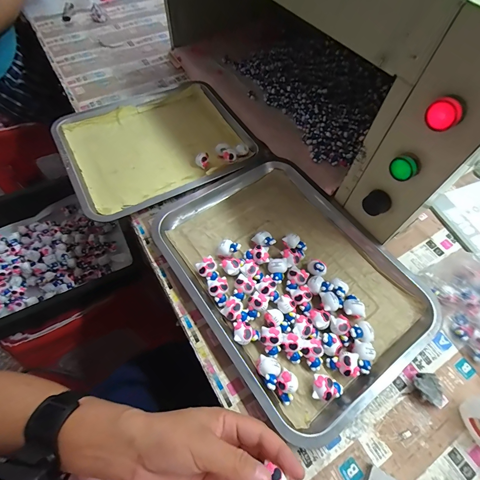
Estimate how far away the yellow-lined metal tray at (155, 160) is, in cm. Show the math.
Opposite edges: (73, 189), (240, 122)
True span ≈ 32.9 cm
Span in pixels = √((240 − 73)² + (189 − 122)²) = 180 px
Focal length ≈ 280 px
Distance = focal length × true span / span in pixels = 280 × 32.9 / 180 = 51.2 cm
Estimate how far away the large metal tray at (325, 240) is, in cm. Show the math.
Opposite edges: (168, 205), (367, 405)
True span ≈ 38.6 cm
Span in pixels = √((367 − 168)² + (405 − 205)²) = 282 px
Distance = focal length × true span / span in pixels = 280 × 38.6 / 282 = 38.3 cm
